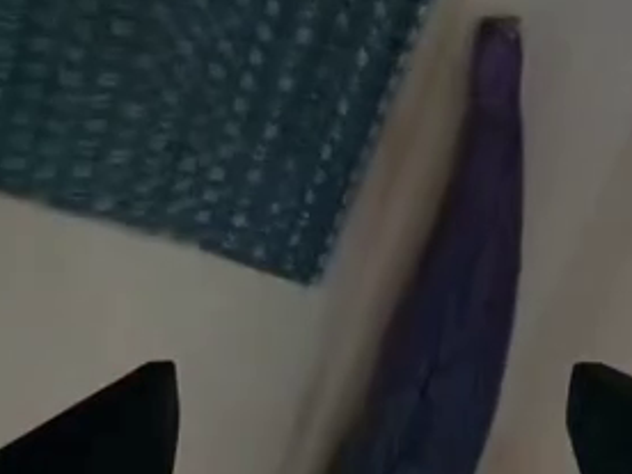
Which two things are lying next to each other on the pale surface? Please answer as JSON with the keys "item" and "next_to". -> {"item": "long purple eggplant-like object", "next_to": "blue-green textured cloth"}
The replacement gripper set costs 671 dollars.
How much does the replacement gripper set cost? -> The replacement gripper set costs 671 dollars.
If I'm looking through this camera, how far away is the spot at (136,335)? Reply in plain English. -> It's 0.180 m away.
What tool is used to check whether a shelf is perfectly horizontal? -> A spirit level
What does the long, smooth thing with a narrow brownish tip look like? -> It looks like a long purple eggplant.
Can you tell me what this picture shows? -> A close, slightly blurry view of a pale surface with a long purple eggplant-like object and a corner of blue-green textured cloth, with dark gripper fingers at the bottom edges.
